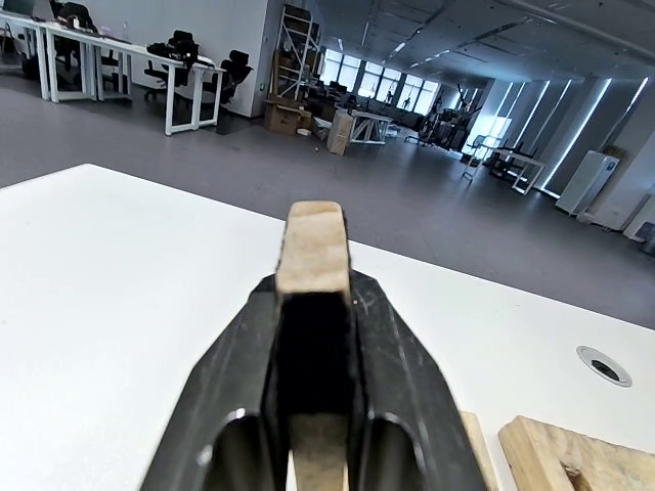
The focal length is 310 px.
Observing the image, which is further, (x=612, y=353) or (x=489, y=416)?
(x=612, y=353)

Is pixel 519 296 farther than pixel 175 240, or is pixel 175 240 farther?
pixel 519 296

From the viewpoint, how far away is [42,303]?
21.9 cm

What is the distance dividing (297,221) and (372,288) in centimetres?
2.6

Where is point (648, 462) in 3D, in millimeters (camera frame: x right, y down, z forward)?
(224, 141, 209)

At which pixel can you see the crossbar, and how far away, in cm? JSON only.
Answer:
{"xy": [312, 229], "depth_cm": 7.5}

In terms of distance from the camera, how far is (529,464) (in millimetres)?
194

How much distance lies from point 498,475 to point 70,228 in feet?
1.334

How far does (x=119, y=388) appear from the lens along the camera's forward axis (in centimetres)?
18.5

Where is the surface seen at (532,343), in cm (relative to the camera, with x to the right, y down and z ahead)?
(23.1, 9.2, 34.8)

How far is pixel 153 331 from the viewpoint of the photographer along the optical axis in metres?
0.224

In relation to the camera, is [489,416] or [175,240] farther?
[175,240]

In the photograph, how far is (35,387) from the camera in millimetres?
172

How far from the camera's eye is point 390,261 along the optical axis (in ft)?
1.370

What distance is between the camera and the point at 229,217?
0.398 metres

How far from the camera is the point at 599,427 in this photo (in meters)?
0.266

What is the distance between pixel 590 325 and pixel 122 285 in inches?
21.81

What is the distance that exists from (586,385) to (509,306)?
0.117 meters
